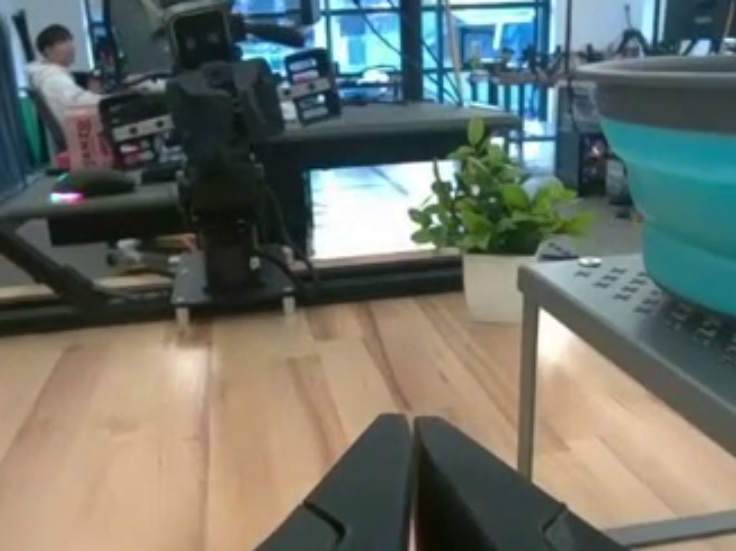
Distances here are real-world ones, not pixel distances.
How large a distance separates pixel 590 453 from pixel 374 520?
430 millimetres

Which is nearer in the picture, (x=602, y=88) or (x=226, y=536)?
(x=602, y=88)

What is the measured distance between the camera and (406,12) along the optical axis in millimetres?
1519

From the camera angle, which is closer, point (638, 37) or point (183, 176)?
point (183, 176)

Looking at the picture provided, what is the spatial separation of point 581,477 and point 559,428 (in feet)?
0.201

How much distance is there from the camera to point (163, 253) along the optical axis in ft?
3.558

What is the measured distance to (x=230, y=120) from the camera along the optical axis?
0.545 metres

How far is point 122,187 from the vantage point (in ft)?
3.637

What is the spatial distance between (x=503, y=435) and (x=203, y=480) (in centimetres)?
20.0

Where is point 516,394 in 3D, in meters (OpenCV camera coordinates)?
(0.112, 0.091, 0.549)

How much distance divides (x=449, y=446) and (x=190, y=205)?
65.7cm

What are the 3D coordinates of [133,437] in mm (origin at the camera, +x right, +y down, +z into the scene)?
(-166, 115, 508)

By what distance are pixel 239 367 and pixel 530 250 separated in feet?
0.913

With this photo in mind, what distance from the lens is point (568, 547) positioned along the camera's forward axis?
0.065m

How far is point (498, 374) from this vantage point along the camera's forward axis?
58.5 centimetres

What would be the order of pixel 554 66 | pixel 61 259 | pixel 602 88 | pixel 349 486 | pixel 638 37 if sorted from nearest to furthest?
1. pixel 349 486
2. pixel 602 88
3. pixel 61 259
4. pixel 638 37
5. pixel 554 66

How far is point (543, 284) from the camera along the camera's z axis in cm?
30.8

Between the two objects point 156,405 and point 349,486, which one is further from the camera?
point 156,405

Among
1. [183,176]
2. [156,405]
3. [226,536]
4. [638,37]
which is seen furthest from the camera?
[638,37]

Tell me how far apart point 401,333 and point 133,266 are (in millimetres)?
389

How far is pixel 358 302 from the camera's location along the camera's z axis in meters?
0.771

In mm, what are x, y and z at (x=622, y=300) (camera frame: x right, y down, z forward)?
(97, 10, 281)

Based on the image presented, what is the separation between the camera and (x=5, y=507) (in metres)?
0.430
